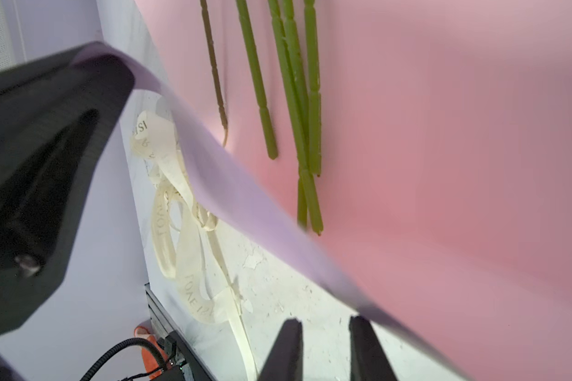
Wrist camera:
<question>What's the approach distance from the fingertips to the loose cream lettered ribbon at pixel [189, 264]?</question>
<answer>0.183m.</answer>
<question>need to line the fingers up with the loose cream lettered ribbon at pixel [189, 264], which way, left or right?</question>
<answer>Hmm, left.</answer>
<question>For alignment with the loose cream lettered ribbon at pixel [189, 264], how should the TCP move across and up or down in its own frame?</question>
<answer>Go 0.136m left and 0.154m down.</answer>
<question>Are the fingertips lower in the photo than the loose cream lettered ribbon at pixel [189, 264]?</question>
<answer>Yes.</answer>
